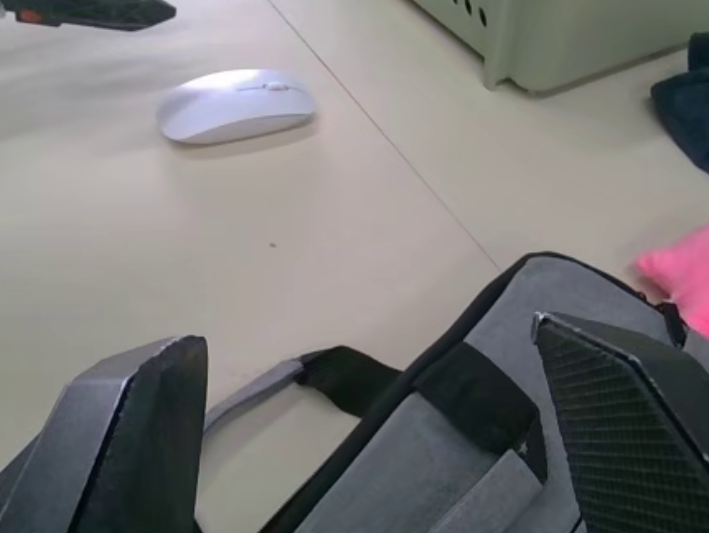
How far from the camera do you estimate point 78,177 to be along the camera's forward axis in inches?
15.89

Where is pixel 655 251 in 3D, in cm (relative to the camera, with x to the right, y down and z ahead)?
(17.9, -0.8, 40.3)

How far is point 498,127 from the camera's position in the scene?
498 millimetres

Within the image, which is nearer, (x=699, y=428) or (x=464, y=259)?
(x=699, y=428)

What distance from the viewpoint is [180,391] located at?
0.08 meters

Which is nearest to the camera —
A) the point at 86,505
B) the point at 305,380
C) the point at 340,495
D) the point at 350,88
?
the point at 86,505

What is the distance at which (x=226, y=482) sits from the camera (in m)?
0.29

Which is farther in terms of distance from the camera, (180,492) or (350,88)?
(350,88)

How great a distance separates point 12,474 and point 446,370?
0.23 meters

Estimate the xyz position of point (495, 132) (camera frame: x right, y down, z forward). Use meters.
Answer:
(0.103, -0.098, 0.494)

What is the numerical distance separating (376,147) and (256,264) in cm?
14.1

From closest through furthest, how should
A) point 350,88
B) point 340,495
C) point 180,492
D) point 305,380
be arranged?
1. point 180,492
2. point 340,495
3. point 305,380
4. point 350,88

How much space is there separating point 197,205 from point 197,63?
6.21 inches

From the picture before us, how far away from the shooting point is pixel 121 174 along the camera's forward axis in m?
0.41

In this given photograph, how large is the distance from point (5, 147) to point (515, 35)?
14.62 inches

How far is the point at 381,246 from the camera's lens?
1.317ft

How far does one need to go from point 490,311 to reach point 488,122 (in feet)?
0.75

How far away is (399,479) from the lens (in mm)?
246

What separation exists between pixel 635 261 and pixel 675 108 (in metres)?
0.18

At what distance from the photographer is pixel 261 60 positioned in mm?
516

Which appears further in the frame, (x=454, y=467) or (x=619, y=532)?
(x=454, y=467)

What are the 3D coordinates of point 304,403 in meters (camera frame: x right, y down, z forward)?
(-0.026, 0.068, 0.320)

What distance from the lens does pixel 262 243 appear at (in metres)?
0.39
